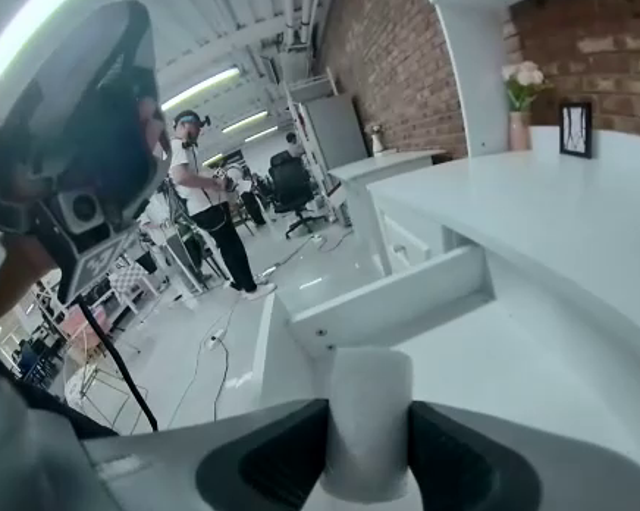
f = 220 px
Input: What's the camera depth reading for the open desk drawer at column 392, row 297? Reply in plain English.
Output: The distance from the camera to the open desk drawer at column 392, row 297 is 26.4 cm.
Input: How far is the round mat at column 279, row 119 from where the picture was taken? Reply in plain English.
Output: No round mat in view, so I can't say.
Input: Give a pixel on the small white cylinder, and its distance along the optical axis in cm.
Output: column 369, row 406, 8.6 cm
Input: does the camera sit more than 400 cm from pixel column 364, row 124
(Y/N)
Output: N.
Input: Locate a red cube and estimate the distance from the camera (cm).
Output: The camera can't see the red cube from here.
